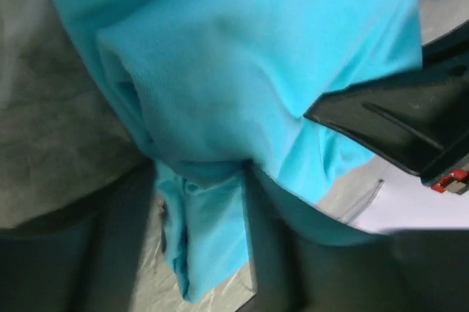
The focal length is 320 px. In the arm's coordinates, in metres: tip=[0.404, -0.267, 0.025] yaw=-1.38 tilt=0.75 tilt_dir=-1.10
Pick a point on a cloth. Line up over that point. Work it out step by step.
Cloth: at (211, 34)
Where the gripper would land: (196, 165)
Offset right in the picture ~ 0.004 m
Offset up in the picture ~ 0.064 m
Picture right, in the arm's axes = (cos(yaw), sin(yaw)) = (cos(-1.38), sin(-1.38)) = (0.190, -0.982)
Picture up, in the arm's axes = (-sin(yaw), cos(yaw)) = (0.982, 0.190)
Move = offset right * picture right + offset up * picture up = 0.004 * (0.190, -0.982) + 0.064 * (0.982, 0.190) = (0.064, 0.008) m
Target = tip + move = (0.404, -0.267) + (0.064, 0.008) = (0.468, -0.259) m
Distance to move = sqrt(0.064**2 + 0.008**2) = 0.064 m
Already lined up (within 0.02 m)? 0.064 >= 0.02, so no
